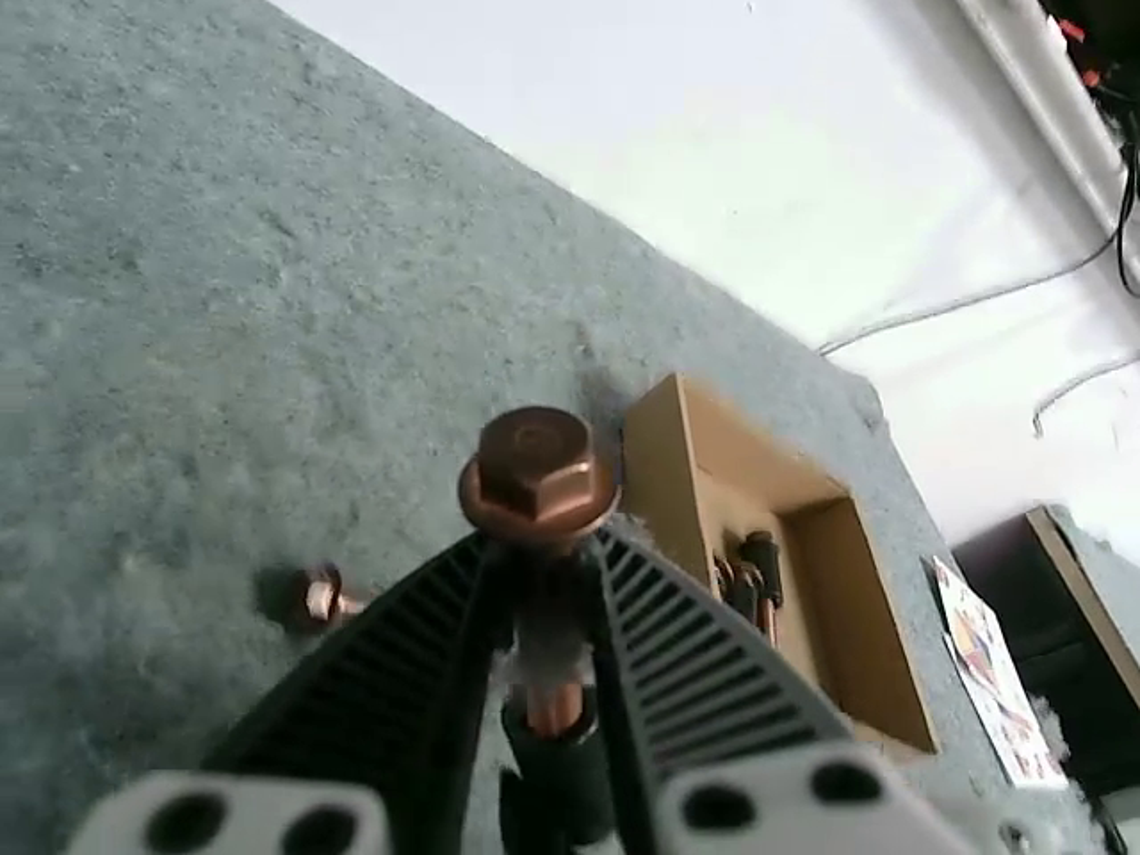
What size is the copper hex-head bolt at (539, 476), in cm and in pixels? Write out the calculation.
Actual size ≈ 1.9 cm
Edge pixels: (466, 512), (594, 450)
Size in the image = sqrt((594 - 466)^2 + (512 - 450)^2) = 142 px
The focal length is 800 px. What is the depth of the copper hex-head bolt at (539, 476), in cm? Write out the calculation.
Depth = focal length * actual size / size in the image = 800 * 1.9 / 142 = 10.7 cm
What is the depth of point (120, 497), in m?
0.200
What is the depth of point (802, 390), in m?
0.628
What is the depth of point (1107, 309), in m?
0.767
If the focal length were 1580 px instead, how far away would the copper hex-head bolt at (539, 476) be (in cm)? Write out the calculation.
Depth = focal length * actual size / size in the image = 1580 * 1.9 / 142 = 21.1 cm
